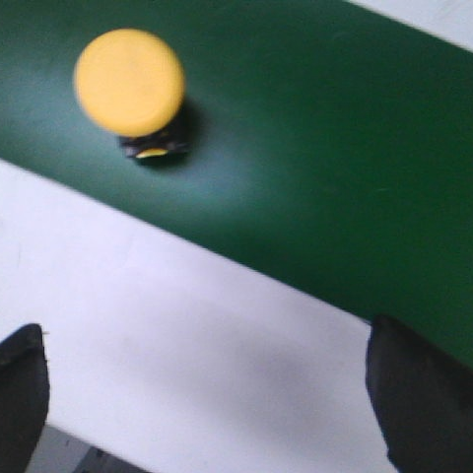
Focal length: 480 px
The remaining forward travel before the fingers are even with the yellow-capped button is 83 millimetres.
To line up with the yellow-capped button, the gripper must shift left.
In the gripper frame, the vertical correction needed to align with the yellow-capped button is 61 millimetres up.
